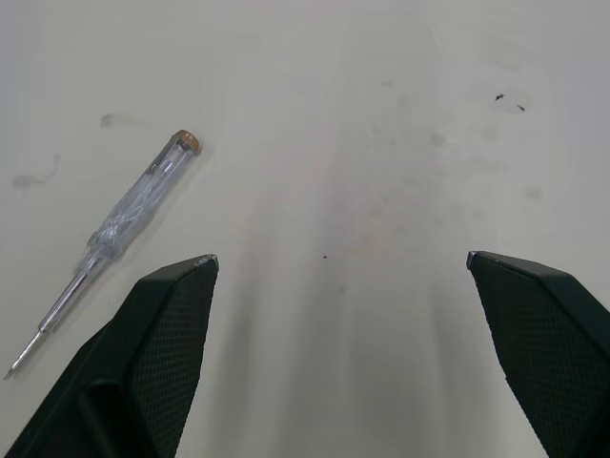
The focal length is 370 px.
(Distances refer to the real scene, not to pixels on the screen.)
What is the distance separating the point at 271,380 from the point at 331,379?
0.02 metres

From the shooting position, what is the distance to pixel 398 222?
0.513 feet

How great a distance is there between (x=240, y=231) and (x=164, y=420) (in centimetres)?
10.2

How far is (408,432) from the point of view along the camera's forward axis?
0.382ft

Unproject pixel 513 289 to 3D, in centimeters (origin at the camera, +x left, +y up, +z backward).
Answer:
(-4.5, -1.3, -8.1)

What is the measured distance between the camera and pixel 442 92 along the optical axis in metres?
0.18

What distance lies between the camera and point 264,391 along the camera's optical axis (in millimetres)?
132

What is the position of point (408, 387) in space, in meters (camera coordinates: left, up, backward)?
(-0.034, -0.052, -0.124)

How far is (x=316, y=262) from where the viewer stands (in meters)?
0.15

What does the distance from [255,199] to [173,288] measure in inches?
3.92

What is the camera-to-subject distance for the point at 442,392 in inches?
4.73

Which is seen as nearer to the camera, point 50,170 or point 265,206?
point 265,206

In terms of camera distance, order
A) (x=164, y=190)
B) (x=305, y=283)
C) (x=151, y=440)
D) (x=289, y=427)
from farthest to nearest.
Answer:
(x=164, y=190)
(x=305, y=283)
(x=289, y=427)
(x=151, y=440)

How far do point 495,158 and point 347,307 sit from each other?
0.09 metres

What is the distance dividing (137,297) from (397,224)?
0.367ft

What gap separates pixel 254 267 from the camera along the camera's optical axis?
0.15 metres

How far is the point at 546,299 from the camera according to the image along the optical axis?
0.229 ft

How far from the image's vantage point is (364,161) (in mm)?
171

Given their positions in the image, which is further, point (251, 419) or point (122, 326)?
point (251, 419)

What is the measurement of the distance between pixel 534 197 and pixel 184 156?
15.8cm

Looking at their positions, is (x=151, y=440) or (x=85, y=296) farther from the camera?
(x=85, y=296)

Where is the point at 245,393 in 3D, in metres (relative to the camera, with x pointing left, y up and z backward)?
(0.021, -0.057, -0.133)

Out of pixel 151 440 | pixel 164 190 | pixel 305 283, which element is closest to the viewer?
pixel 151 440
